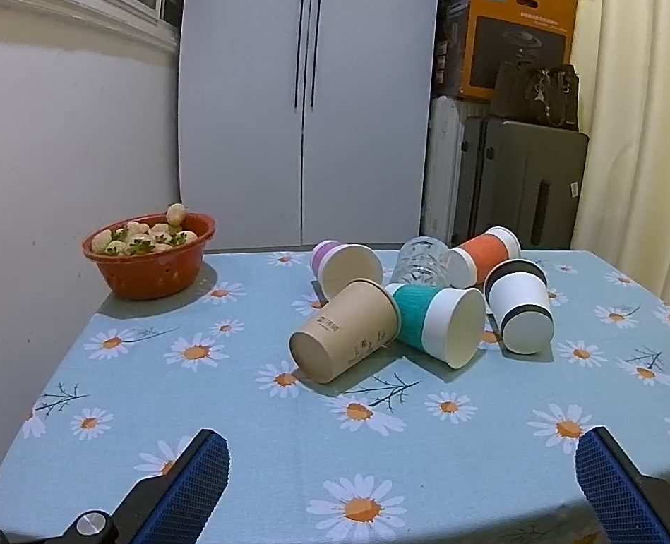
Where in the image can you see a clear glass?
(421, 261)

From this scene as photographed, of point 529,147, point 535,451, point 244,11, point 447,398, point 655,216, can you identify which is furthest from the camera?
point 244,11

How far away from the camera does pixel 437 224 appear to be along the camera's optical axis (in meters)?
1.757

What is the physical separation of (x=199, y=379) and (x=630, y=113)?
1.389 metres

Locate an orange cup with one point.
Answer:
[485, 255]

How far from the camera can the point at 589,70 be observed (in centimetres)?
122.4

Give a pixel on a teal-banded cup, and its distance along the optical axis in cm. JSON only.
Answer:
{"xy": [439, 322], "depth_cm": 36.7}

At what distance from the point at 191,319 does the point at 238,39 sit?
142.6cm

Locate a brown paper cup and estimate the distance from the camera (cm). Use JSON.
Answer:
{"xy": [344, 339], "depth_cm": 36.0}

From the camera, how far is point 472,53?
4.404ft

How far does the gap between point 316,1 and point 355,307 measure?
155.1cm

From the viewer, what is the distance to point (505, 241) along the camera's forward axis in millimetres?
551

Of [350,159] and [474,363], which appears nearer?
[474,363]

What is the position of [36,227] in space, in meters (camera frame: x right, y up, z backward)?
(-0.595, 0.100, -0.711)

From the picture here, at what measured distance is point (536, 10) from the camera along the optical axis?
1.258 metres

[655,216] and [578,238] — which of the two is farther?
[578,238]

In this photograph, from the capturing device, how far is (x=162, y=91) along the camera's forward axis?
4.764 ft

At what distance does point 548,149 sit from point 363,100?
2.474 feet

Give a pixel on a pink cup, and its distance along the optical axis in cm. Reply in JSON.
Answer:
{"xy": [347, 264], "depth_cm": 48.8}

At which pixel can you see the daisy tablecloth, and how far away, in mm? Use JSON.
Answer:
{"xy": [404, 462], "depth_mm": 282}

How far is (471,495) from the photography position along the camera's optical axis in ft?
0.817

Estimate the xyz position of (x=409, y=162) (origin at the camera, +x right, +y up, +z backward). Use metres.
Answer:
(0.298, 0.459, -1.760)

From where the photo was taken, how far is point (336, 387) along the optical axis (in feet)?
1.203
